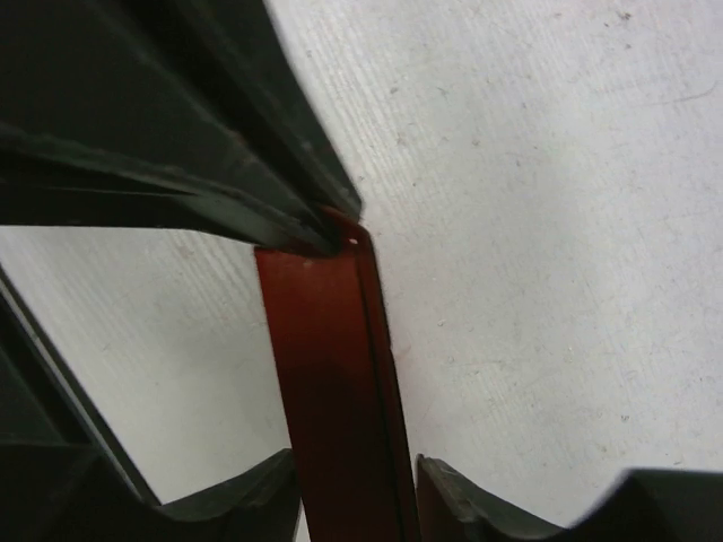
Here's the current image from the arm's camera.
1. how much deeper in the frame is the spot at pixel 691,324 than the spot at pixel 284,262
0.106 m.
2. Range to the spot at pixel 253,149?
0.065 m.
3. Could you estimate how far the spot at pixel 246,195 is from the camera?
0.065 m.
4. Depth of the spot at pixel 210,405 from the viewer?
0.187 m.
